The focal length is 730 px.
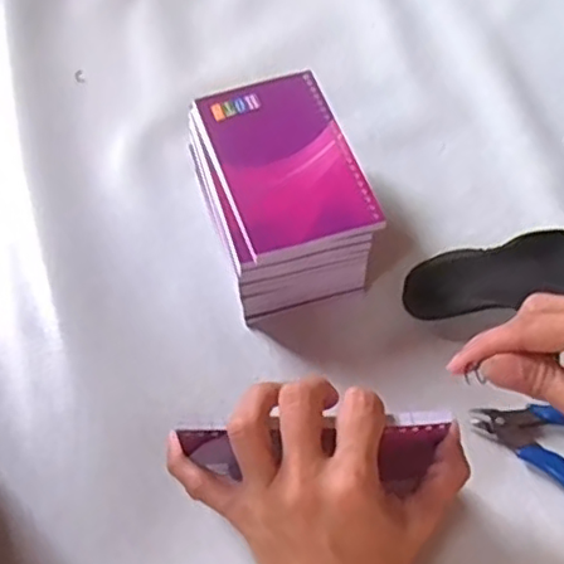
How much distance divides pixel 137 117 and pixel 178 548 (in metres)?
0.320

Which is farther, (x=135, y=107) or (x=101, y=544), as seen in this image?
(x=135, y=107)

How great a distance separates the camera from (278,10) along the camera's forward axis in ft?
2.015

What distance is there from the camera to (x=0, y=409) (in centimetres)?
42.7

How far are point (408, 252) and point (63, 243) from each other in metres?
0.230

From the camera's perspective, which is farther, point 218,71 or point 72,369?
point 218,71

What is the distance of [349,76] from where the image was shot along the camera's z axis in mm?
567

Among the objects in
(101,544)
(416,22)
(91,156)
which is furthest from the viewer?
(416,22)

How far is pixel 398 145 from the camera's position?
0.536m

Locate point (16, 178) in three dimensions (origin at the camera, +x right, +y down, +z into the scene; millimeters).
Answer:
(-184, -71, 524)

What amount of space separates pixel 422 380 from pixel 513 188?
0.548ft

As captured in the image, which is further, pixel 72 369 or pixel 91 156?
pixel 91 156

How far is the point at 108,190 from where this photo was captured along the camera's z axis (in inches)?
20.52

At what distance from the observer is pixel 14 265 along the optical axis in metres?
0.485

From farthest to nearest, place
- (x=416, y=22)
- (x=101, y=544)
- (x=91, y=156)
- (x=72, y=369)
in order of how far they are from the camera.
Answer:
1. (x=416, y=22)
2. (x=91, y=156)
3. (x=72, y=369)
4. (x=101, y=544)

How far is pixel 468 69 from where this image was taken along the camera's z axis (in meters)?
0.573

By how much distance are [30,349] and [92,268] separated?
68mm

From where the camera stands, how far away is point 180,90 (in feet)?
1.872

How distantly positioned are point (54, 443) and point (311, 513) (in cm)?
17.3

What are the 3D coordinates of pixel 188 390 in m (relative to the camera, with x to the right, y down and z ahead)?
(-0.056, 0.066, 0.437)

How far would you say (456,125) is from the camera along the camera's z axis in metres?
0.544

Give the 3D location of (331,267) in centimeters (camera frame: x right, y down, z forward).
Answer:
(3.0, -0.8, 43.8)

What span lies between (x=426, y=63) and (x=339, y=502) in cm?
38.4
